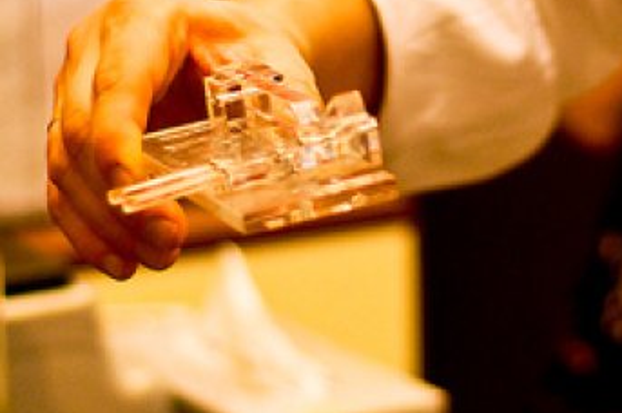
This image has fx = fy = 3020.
1. Determine the physical width of the transparent plastic object at (265, 156). I need it in cm. Round it.
6 centimeters
